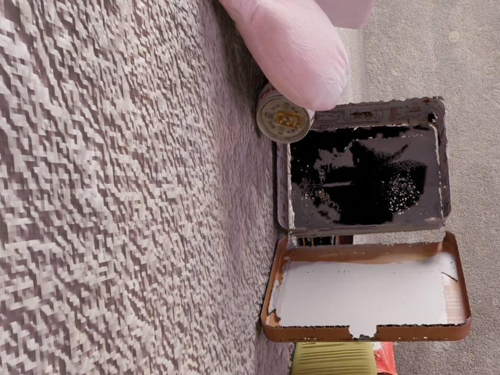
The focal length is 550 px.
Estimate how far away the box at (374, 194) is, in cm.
54.1
